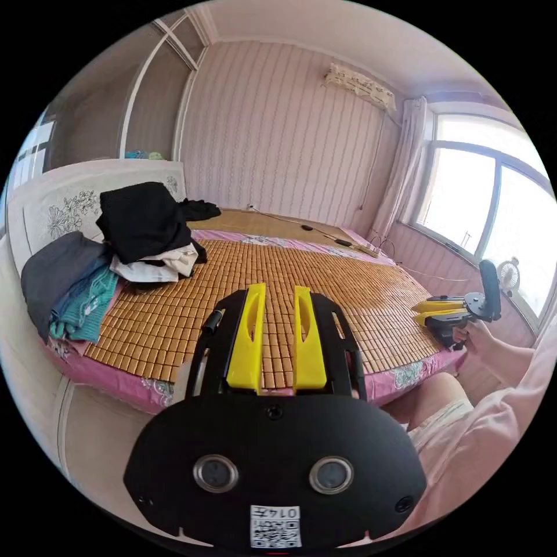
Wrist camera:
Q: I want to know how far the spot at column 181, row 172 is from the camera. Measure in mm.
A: 1653 mm or so.
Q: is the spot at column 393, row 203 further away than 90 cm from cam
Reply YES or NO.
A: YES
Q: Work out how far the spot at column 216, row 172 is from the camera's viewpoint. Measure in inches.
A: It's 73.0 in away.
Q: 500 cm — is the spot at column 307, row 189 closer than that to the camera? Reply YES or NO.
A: YES
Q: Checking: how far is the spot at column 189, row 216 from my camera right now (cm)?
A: Roughly 144.6 cm.
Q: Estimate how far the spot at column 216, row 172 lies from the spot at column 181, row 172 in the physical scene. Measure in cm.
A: It's about 49.0 cm.
